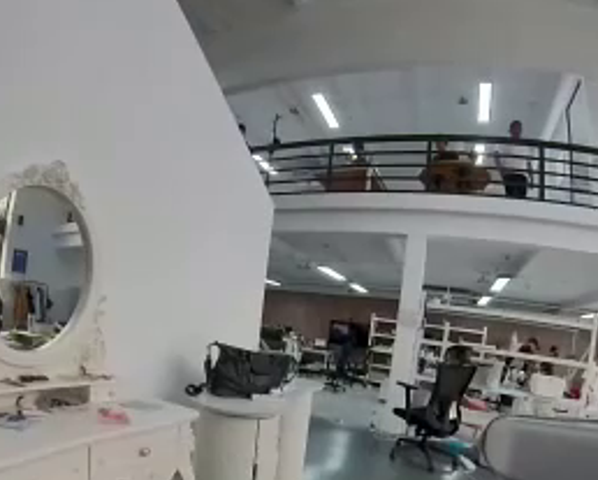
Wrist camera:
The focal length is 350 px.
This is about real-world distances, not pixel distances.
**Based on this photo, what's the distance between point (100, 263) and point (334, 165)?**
Roughly 13.0 feet in a straight line.

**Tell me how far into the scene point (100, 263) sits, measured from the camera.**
4.2 feet.

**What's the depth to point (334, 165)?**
Maybe 16.0 feet.

